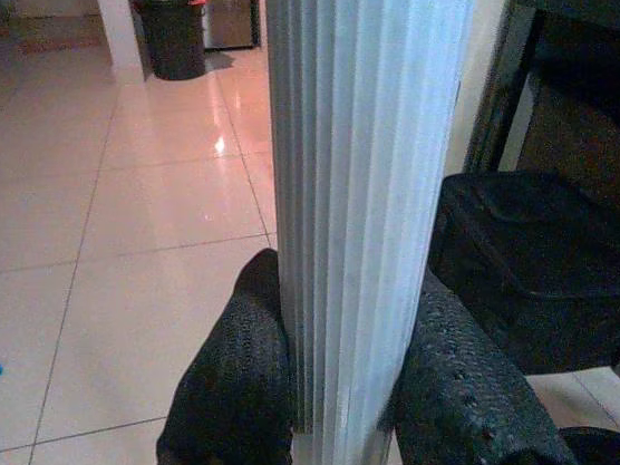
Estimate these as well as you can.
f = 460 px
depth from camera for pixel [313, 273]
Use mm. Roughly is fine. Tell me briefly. It's about 63 mm away.
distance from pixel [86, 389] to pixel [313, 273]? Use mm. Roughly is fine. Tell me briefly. That's roughly 1006 mm.
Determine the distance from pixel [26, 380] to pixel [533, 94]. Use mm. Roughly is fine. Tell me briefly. My estimate is 1439 mm.
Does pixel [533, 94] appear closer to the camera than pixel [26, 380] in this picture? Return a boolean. False
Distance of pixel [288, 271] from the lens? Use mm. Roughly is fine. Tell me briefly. Close to 67 mm.
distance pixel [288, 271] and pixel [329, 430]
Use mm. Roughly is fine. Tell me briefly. Approximately 31 mm.
